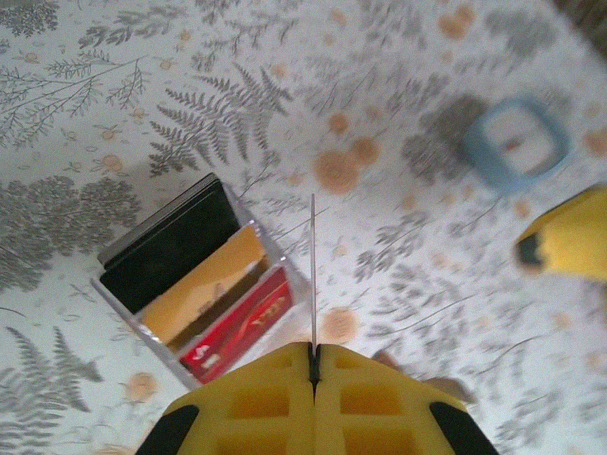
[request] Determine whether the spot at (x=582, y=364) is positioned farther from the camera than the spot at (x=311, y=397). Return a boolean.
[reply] true
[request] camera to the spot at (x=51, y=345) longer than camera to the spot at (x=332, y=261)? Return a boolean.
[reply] false
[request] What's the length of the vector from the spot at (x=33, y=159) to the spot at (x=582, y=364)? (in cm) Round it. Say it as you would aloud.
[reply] fifty-two centimetres
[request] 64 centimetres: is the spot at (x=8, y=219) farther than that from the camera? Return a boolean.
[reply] false
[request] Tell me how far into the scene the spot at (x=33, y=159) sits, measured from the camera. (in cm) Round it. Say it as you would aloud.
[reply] twenty-nine centimetres
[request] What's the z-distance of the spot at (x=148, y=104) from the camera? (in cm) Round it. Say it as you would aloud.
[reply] thirty-three centimetres
